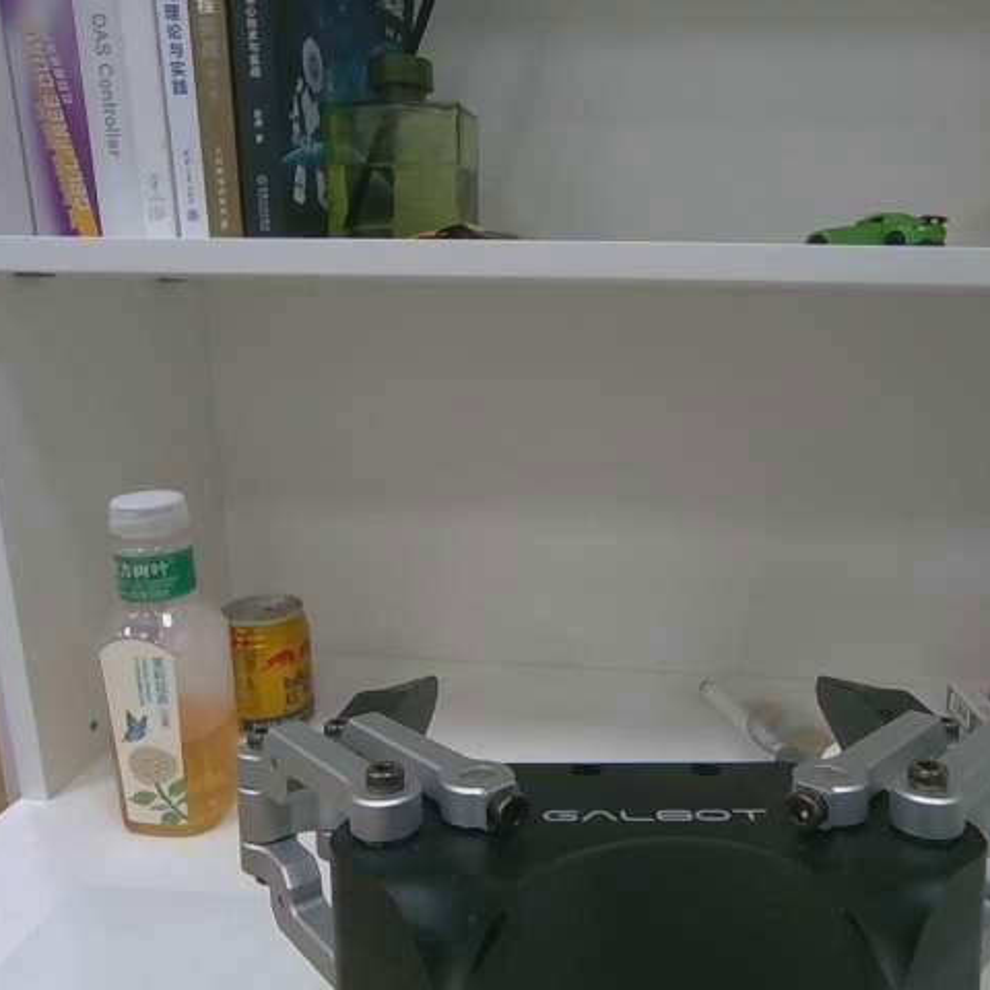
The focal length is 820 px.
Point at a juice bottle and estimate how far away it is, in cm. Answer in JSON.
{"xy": [166, 669], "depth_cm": 45.8}
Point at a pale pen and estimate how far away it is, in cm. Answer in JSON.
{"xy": [739, 714], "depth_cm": 62.0}
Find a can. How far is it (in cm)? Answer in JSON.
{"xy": [271, 656], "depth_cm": 58.6}
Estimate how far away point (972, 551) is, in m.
0.667
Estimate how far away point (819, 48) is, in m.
0.587
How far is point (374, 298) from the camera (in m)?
0.658
